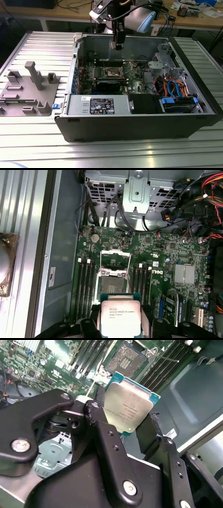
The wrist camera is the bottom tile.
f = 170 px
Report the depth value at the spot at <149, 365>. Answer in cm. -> 28.6 centimeters.
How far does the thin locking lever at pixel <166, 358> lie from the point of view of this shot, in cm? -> 27.7 centimeters.
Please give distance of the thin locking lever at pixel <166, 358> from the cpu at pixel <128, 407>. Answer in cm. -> 18.4 centimeters.
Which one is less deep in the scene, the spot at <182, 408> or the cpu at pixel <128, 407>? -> The cpu at pixel <128, 407>.
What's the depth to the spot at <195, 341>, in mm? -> 259 millimeters.
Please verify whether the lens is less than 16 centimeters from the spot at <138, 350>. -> No.
